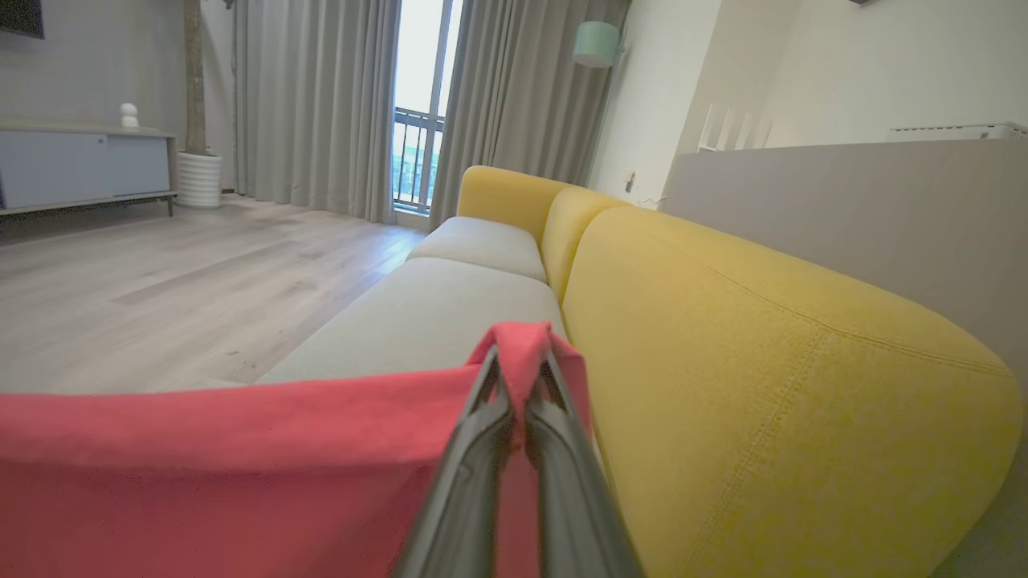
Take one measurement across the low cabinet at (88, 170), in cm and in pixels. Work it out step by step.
Actual span ≈ 36.6 cm
Endpoints: (88, 126), (88, 204)
Apparent span = 204 - 126 = 78 px
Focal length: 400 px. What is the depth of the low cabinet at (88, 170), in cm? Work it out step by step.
Distance = focal length * actual span / apparent span = 400 * 36.6 / 78 = 187.7 cm
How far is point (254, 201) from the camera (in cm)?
323.2
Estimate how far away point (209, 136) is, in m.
2.908
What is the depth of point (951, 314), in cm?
47.0
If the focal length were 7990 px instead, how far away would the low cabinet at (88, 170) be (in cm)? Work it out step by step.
Distance = focal length * actual span / apparent span = 7990 * 36.6 / 78 = 3749.2 cm
